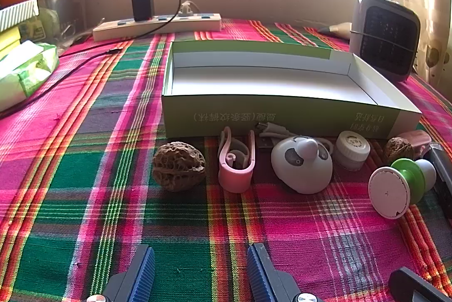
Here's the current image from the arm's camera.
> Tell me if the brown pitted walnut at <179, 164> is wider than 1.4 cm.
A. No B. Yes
B. Yes
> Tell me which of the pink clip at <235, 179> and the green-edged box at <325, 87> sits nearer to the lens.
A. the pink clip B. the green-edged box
A. the pink clip
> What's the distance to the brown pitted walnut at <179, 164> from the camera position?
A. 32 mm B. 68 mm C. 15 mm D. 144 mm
D. 144 mm
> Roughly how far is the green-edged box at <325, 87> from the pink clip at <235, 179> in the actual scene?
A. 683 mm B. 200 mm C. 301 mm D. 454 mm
B. 200 mm
